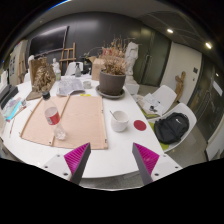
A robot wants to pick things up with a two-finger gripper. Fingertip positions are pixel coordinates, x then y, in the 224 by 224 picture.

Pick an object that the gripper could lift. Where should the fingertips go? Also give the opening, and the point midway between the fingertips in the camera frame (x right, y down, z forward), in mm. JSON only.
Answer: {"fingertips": [[41, 103], [53, 100]], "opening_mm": 49, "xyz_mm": [-222, -33, 233]}

